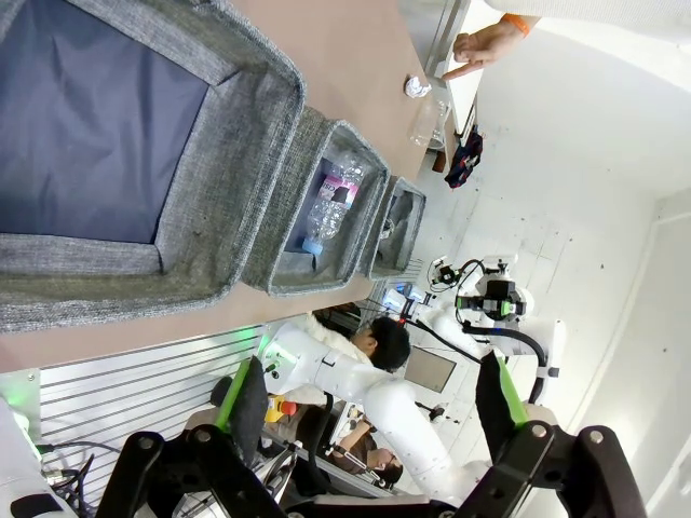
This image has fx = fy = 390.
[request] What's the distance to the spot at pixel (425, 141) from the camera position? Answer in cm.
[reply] around 105.2 cm
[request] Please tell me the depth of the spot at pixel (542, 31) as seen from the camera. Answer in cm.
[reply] around 169.8 cm
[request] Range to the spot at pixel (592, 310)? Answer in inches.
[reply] around 125.1 in
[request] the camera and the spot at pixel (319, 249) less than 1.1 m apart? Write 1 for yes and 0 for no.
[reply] 1
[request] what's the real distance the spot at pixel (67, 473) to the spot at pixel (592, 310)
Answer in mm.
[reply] around 3866 mm
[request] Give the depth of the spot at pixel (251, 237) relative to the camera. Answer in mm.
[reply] around 349 mm
